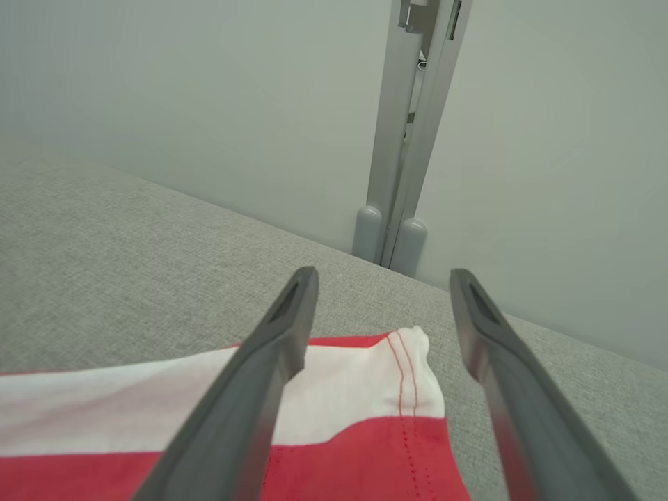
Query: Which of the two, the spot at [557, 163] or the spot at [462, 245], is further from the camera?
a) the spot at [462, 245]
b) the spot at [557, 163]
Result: a
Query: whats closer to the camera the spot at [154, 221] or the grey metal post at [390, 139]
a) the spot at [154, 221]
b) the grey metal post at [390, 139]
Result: a
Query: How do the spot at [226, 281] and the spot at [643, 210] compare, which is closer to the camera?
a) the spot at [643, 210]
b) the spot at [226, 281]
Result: b
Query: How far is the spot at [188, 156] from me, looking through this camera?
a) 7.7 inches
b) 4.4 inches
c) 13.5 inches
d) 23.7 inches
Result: d
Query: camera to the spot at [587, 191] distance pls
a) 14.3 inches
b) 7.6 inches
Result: a
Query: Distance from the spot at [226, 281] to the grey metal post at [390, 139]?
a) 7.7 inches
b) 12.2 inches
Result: b
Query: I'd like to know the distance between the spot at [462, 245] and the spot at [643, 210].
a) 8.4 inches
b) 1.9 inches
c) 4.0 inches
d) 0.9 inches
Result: a
